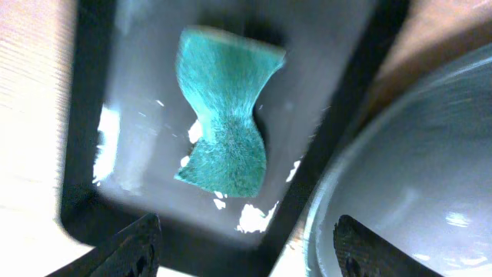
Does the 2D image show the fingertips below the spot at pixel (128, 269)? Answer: no
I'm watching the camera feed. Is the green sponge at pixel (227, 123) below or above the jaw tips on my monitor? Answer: above
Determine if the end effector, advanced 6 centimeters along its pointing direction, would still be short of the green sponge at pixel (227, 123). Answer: yes
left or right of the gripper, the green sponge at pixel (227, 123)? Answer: left
